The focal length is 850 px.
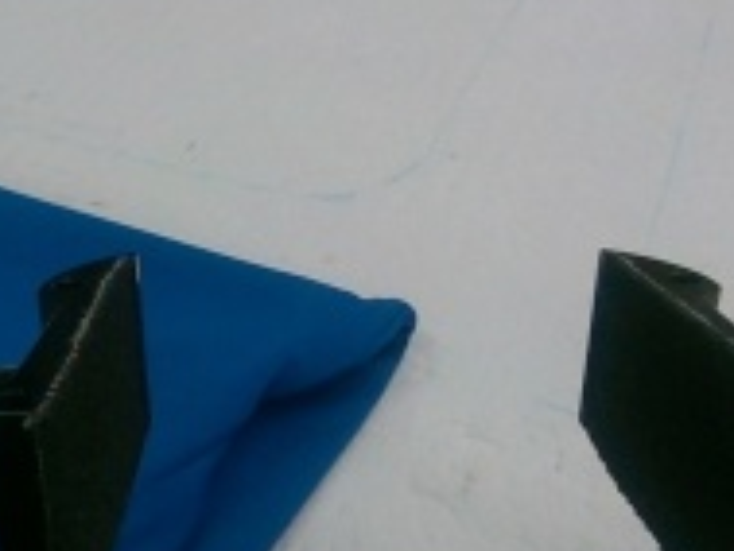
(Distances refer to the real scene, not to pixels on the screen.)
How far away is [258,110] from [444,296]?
0.367ft

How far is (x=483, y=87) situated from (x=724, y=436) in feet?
0.773

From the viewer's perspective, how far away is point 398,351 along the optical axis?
8.28 inches

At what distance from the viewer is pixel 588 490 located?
183 mm

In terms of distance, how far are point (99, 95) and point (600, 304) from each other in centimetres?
24.8

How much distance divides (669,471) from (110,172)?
222 millimetres

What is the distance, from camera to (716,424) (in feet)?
0.280

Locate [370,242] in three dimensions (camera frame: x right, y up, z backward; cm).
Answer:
(0.1, 0.9, -24.5)

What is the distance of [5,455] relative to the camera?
0.071 m

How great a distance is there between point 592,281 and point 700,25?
152mm

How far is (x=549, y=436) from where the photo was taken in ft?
0.636

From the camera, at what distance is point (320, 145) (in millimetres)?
281

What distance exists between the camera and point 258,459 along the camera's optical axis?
18.3 centimetres

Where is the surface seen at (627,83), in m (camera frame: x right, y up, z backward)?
(0.088, 0.066, -0.303)

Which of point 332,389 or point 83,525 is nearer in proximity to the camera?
point 83,525

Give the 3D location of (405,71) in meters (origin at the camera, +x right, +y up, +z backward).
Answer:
(0.013, 0.074, -0.315)

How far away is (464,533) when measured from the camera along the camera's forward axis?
0.576 feet

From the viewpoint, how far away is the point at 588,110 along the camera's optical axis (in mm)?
292

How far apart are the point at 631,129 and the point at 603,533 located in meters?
0.150

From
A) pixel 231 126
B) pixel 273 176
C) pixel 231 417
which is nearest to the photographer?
pixel 231 417

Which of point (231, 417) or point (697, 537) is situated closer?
point (697, 537)

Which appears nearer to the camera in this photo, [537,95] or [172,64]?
[537,95]

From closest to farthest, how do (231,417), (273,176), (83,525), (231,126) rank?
(83,525) → (231,417) → (273,176) → (231,126)
